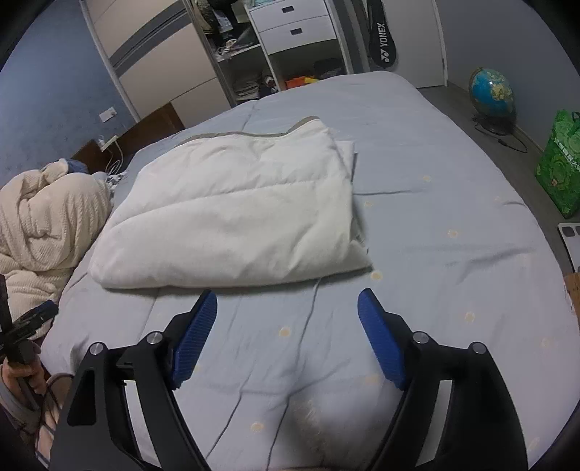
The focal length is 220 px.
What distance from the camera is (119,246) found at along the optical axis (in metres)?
0.304

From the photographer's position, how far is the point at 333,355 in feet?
0.611

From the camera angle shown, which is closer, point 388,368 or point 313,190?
point 388,368

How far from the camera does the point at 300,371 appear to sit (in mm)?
185

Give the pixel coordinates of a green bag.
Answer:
[558,170]

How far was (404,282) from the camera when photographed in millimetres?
210

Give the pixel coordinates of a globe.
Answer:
[491,94]

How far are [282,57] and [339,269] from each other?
1885 millimetres

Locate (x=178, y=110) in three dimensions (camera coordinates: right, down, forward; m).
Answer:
(-0.892, -1.018, 1.444)

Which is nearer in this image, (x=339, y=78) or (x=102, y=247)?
(x=102, y=247)

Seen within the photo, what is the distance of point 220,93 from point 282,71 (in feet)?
1.755

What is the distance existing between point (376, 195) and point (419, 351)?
27.3 cm

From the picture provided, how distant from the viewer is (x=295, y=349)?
0.201 metres

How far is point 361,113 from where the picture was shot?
51.1cm

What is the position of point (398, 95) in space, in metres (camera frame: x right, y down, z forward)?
(0.350, -0.448, 0.545)

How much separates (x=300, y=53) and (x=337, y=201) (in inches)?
76.70

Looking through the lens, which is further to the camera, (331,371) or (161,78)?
(161,78)

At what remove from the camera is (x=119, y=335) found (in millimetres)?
250

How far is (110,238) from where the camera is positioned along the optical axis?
0.325 meters
